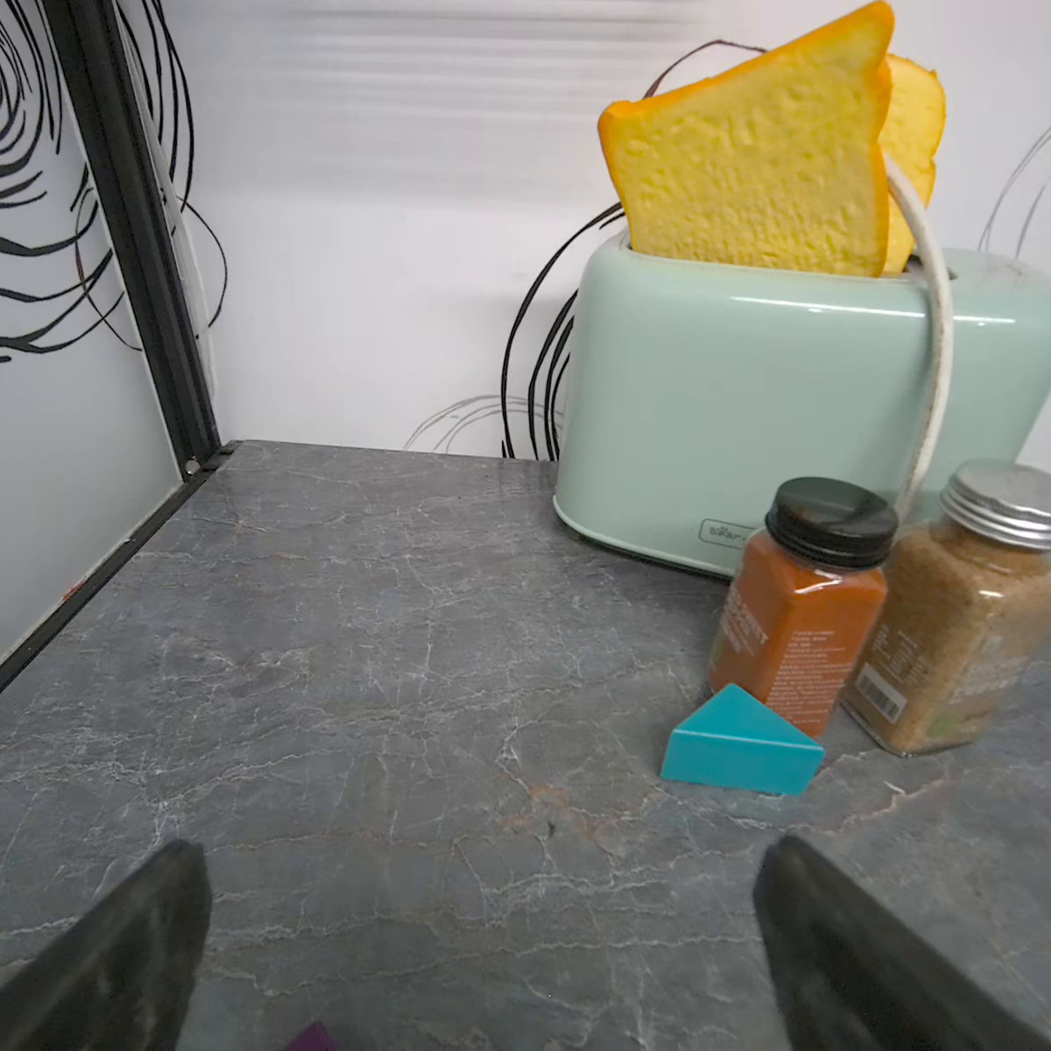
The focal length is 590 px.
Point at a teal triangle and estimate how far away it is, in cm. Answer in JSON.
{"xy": [738, 746], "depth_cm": 23.4}
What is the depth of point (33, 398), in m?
0.377
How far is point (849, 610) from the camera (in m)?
0.221
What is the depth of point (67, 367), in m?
0.401
